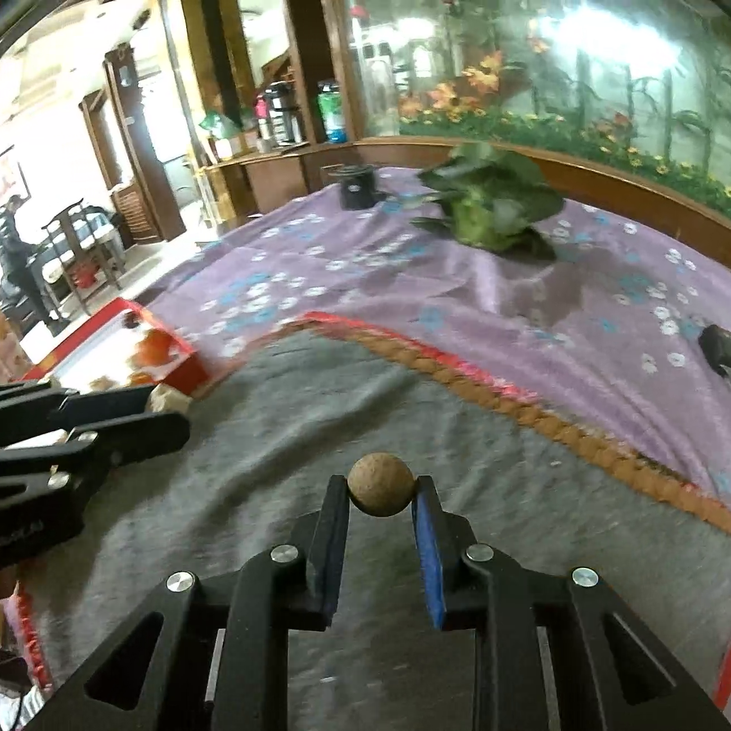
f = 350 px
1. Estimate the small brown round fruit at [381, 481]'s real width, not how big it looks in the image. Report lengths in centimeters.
About 2.2 centimeters across.
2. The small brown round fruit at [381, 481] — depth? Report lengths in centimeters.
The small brown round fruit at [381, 481] sits about 11.0 centimeters away.
